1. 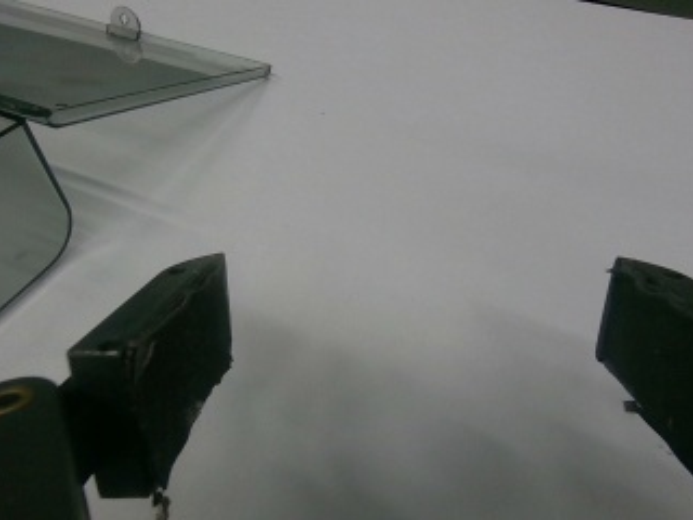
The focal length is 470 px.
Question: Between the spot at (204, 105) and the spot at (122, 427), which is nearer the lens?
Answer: spot at (122, 427)

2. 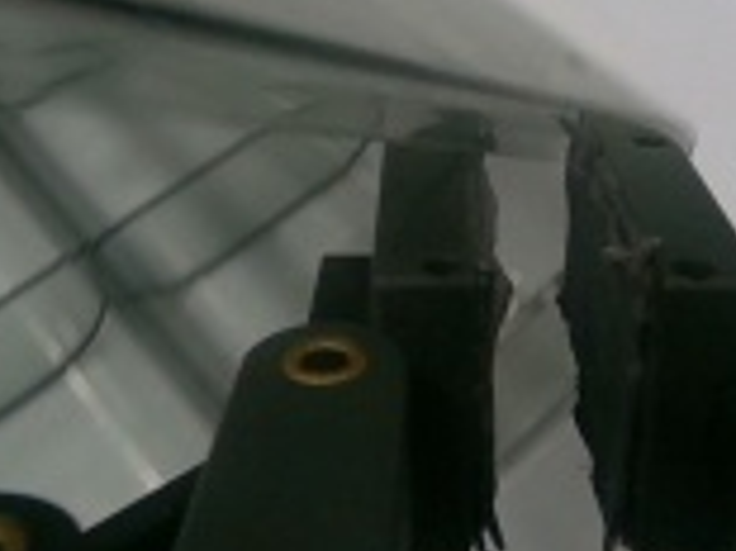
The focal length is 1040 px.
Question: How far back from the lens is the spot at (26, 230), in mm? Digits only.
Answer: 199

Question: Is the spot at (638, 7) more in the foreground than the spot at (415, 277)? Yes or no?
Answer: No.

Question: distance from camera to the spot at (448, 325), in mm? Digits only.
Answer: 76

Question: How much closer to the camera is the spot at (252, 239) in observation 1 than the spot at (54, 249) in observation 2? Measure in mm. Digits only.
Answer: 30

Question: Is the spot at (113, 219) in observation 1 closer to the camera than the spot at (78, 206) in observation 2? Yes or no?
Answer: Yes.

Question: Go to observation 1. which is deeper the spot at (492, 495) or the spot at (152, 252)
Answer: spot at (152, 252)

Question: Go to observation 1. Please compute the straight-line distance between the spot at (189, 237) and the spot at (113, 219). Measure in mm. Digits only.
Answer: 29

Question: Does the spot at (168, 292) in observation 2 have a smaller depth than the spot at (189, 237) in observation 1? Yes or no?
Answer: No.

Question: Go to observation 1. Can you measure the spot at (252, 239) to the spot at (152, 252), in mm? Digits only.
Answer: 33

